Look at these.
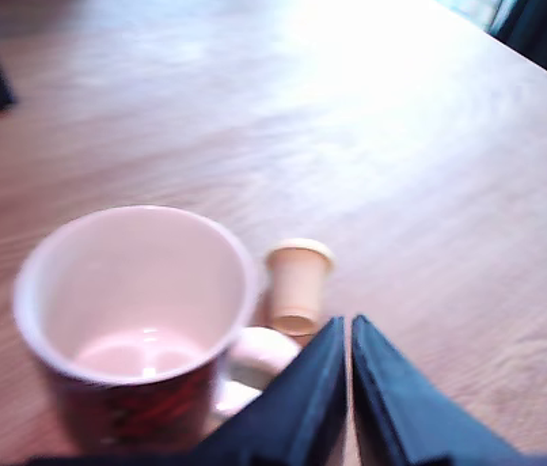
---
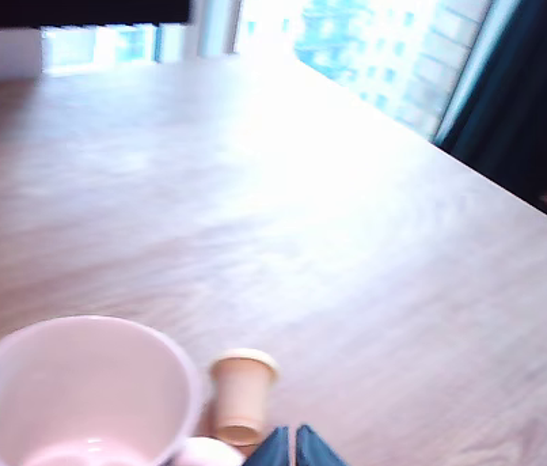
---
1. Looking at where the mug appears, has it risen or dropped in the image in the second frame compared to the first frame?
dropped
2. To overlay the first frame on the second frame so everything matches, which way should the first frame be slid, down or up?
down
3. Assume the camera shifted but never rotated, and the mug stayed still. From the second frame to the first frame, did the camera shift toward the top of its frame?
no
